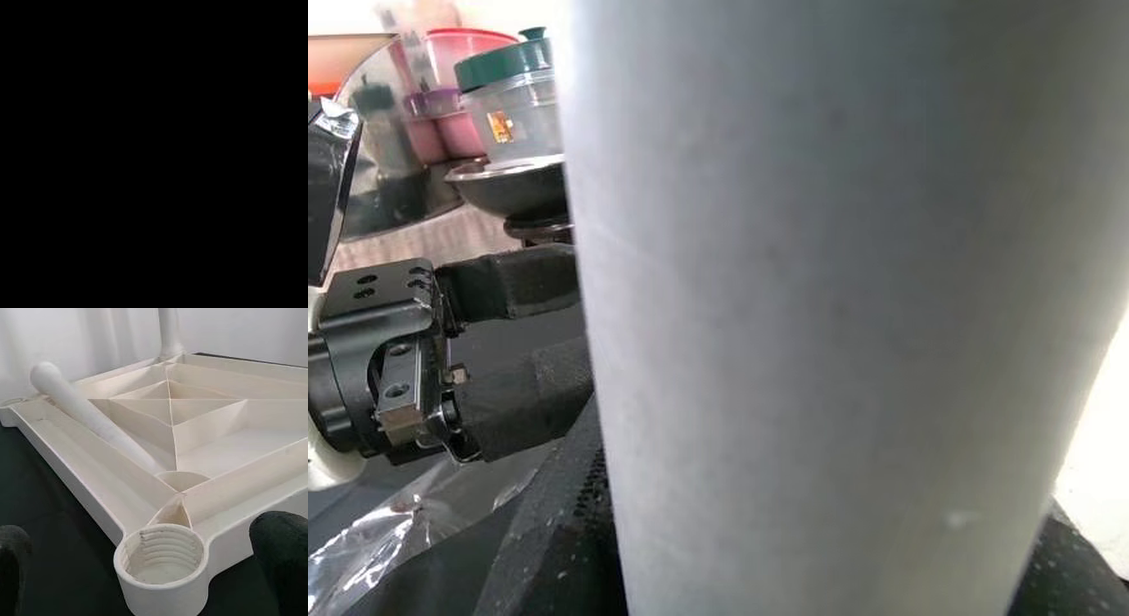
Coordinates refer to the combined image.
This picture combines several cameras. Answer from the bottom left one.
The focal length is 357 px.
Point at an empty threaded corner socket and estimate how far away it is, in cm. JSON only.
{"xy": [163, 570], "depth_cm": 21.1}
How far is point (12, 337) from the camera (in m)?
0.610
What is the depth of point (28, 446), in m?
0.474
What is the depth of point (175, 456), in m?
0.346
